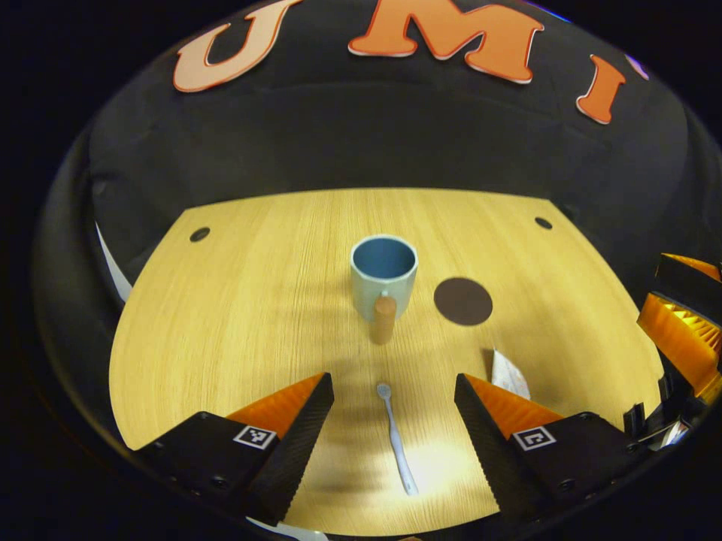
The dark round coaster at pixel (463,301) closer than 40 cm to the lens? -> Yes
